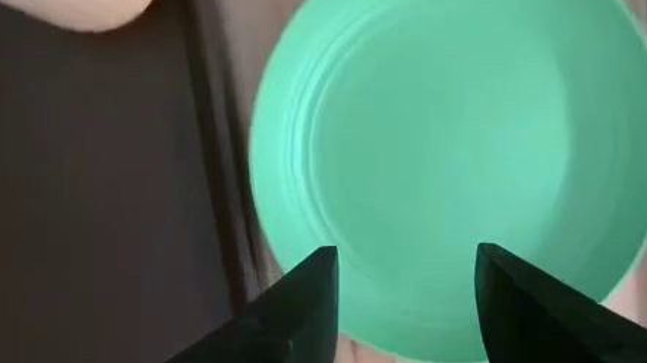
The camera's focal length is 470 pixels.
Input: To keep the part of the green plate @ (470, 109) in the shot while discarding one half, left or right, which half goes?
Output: left
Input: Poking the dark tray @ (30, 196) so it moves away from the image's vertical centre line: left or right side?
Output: right
